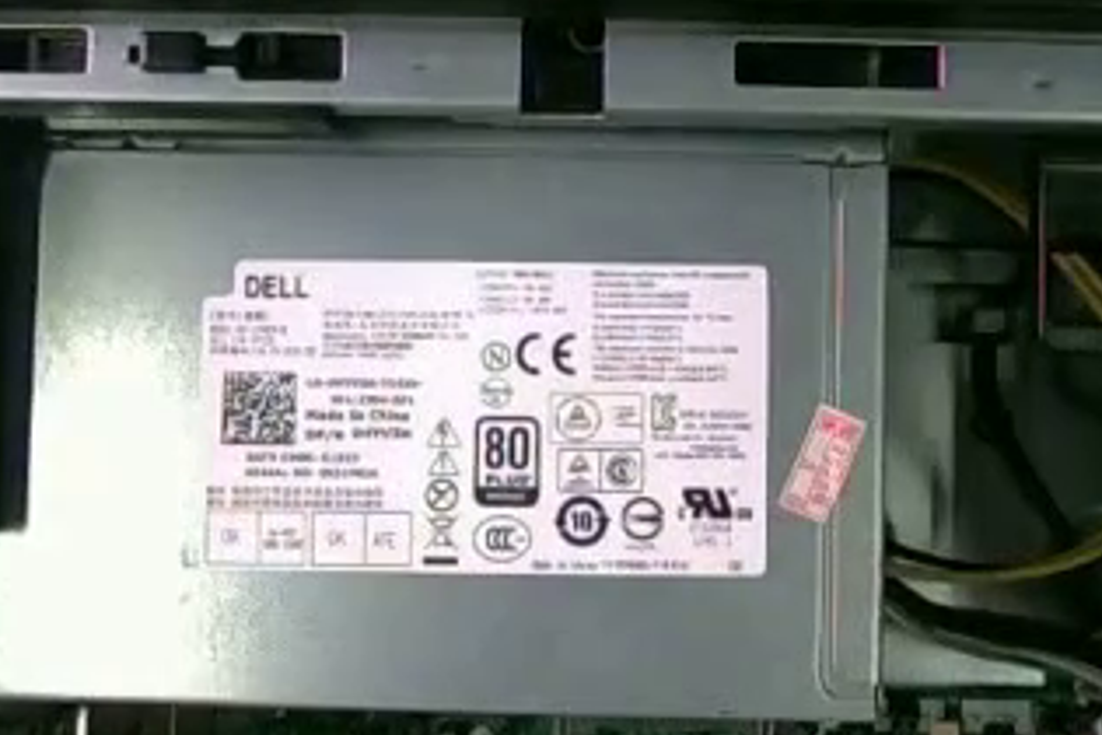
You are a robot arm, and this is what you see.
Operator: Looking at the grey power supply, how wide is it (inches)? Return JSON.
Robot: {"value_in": 3.1}
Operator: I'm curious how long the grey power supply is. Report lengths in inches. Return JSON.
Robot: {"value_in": 4.6}
